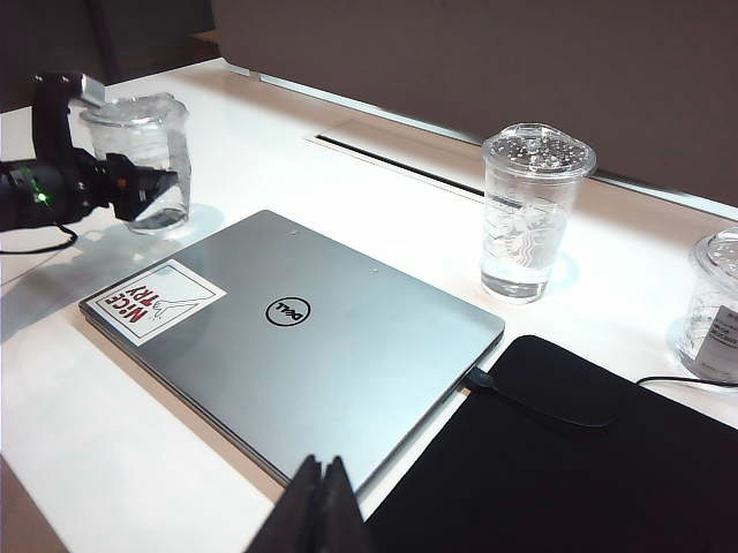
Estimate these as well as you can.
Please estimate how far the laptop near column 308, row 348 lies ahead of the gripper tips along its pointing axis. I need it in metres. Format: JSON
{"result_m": 0.277}

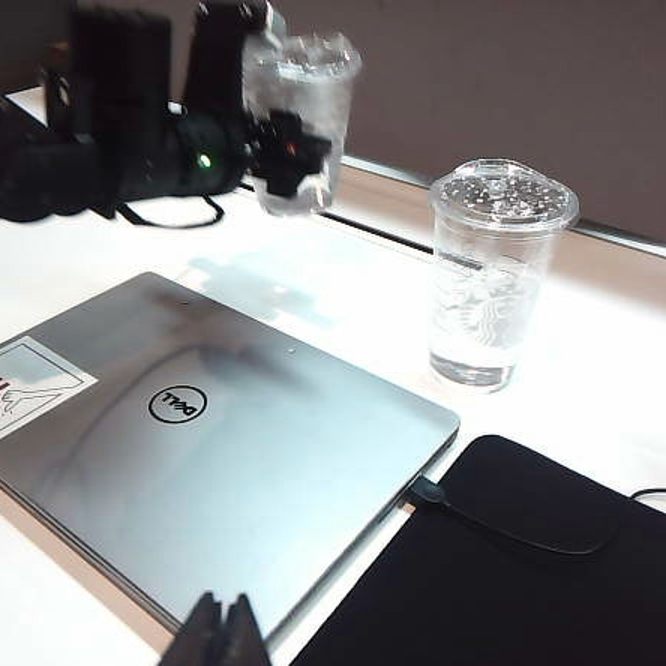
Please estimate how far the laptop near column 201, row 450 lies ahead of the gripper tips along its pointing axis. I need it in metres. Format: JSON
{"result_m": 0.279}

